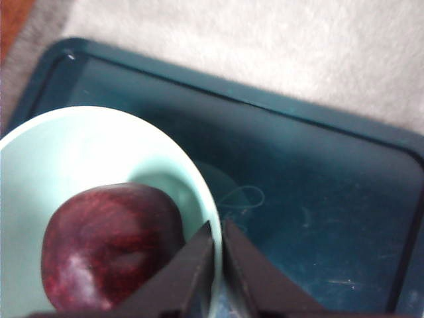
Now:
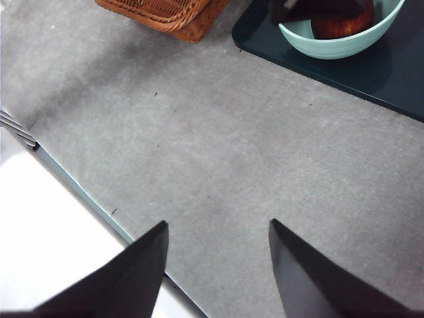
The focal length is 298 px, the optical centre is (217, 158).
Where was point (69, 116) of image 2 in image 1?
out of view
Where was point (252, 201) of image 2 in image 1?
out of view
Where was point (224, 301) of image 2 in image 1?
out of view
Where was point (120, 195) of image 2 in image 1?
out of view
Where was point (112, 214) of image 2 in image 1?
out of view
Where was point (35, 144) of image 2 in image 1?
out of view
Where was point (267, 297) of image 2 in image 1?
out of view
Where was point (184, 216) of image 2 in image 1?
out of view
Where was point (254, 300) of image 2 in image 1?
out of view
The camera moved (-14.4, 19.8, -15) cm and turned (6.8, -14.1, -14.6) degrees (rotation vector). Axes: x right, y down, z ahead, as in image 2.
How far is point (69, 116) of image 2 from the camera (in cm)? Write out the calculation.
In image 1: out of view, so can't triangulate
Depth by eye: about 43.2 cm
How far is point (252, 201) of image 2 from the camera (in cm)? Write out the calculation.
In image 1: out of view, so can't triangulate
Depth by eye: about 29.6 cm
